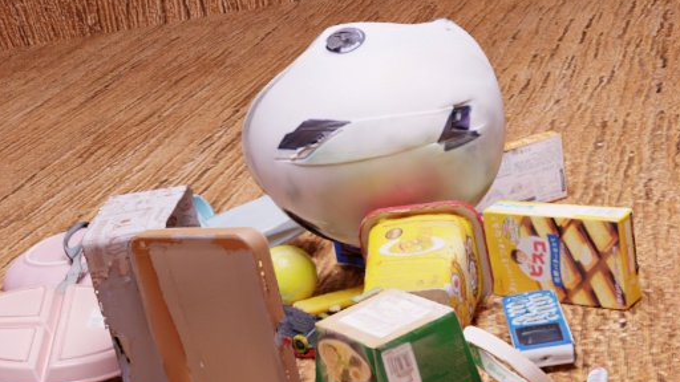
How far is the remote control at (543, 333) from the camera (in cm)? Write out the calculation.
Edges: (529, 291), (549, 366)
Real size across the view: about 6.8 cm
Size in pixels = sqrt((549 - 529)^2 + (366 - 291)^2) = 78 px
Focal length: about 1220 px
Distance = focal length * real size / size in pixels = 1220 * 6.8 / 78 = 106.4 cm
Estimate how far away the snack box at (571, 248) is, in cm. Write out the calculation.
Edges: (487, 249), (636, 259)
Real size across the view: about 13.6 cm
Size in pixels = sqrt((636 - 487)^2 + (259 - 249)^2) = 149 px
Distance = focal length * real size / size in pixels = 1220 * 13.6 / 149 = 111.4 cm
